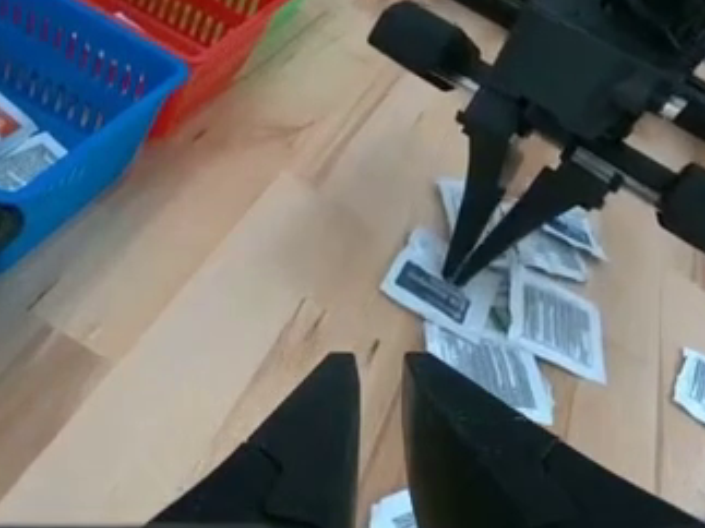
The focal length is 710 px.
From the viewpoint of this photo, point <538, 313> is 14.2in away.
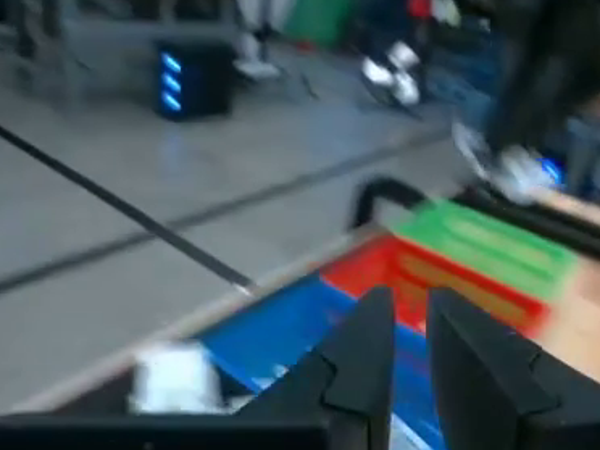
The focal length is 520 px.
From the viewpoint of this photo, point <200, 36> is 141.8in away.
